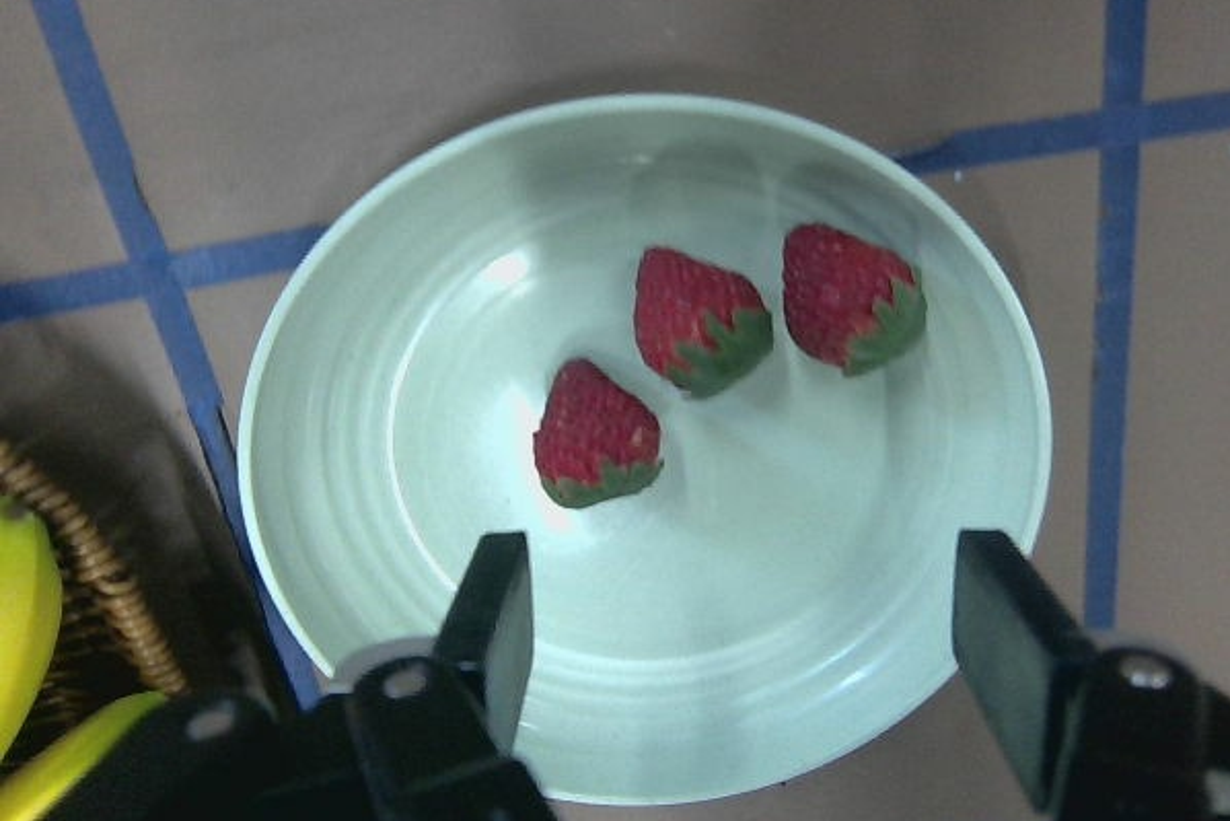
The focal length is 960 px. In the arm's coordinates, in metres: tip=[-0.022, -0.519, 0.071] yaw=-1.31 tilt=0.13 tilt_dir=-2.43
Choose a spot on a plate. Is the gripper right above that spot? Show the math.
Plate: at (743, 616)
Where the gripper would land: (712, 410)
Offset right in the image ≈ 0.010 m
Offset up in the image ≈ -0.072 m
Image right, in the arm's axes = (cos(yaw), sin(yaw)) = (cos(-1.31), sin(-1.31)) = (0.258, -0.966)
Image up, in the arm's axes = (-sin(yaw), cos(yaw)) = (0.966, 0.258)
Move = offset right × image right + offset up × image up = 0.010 × (0.258, -0.966) + (-0.072) × (0.966, 0.258) = (-0.067, -0.028) m
New position = tip + move = (-0.022, -0.519) + (-0.067, -0.028) = (-0.089, -0.547) m
Length of the move = √((-0.067)² + (-0.028)²) = 0.073 m
Lined up (within 0.02 m)? 0.073 ≥ 0.02, so no
